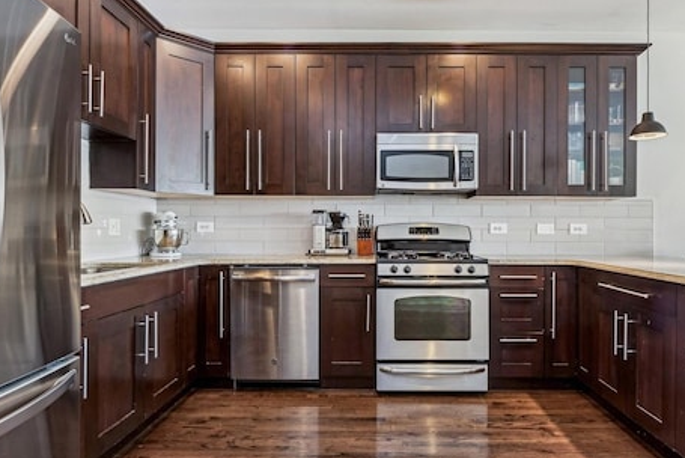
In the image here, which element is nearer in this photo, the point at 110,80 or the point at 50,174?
the point at 50,174

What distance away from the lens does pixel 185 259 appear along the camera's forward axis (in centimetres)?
313

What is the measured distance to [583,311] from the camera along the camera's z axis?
2.92 metres

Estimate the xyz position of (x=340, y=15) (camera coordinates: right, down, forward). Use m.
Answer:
(0.00, -1.57, 3.47)

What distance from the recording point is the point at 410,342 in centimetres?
304

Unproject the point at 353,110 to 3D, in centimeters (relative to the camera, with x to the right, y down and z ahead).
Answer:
(8, -85, 338)

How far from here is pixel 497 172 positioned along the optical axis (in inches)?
130

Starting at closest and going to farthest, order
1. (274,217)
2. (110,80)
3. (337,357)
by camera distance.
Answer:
(110,80) → (337,357) → (274,217)

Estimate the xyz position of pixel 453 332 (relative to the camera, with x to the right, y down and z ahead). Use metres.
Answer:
(0.74, 0.68, 3.03)

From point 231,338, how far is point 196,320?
0.25m

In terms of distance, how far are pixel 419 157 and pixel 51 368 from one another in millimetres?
2510

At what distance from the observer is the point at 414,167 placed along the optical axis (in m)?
3.29

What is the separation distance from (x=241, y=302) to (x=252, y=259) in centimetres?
29

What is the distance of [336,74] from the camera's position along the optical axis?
11.1ft

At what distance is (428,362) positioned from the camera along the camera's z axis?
9.94 ft

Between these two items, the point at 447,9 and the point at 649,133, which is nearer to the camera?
the point at 649,133

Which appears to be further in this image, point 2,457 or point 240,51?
point 240,51

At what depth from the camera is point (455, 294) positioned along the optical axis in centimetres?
304

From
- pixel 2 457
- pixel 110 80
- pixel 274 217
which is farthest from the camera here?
pixel 274 217

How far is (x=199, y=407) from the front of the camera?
113 inches

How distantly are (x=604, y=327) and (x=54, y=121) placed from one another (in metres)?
2.79

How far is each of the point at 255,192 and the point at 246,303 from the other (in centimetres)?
81

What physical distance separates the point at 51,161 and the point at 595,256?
348 centimetres
